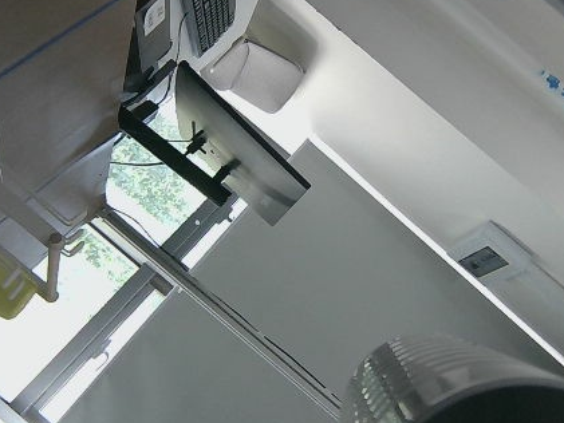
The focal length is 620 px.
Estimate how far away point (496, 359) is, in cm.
21.7
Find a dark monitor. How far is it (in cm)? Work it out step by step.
Pixel: (247, 162)
Edges: (176, 94), (290, 205)
Size in pixels = √((290 − 176)² + (205 − 94)²) = 159 px
Real size ≈ 31.1 cm
Distance from the camera = focal length × real size / size in pixels = 620 × 31.1 / 159 = 121.3 cm
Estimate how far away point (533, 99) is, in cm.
251.5
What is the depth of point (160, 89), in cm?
155.8
